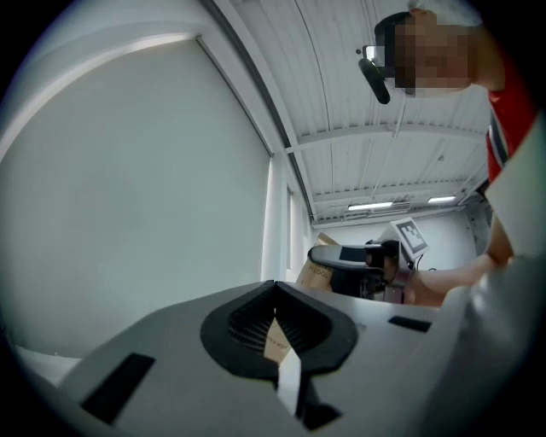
Question: Q: distance between the carton @ x=312, y=273 and the point at x=336, y=161? Reply in plain English.
Answer: Approximately 250 cm.

Question: Q: distance between the point at x=332, y=208 and the point at x=278, y=121? Reply in plain English.
Answer: Approximately 294 cm.

Question: Q: distance between the point at x=333, y=260 and the point at x=239, y=210? Reply in plain English.
Answer: Approximately 87 cm.

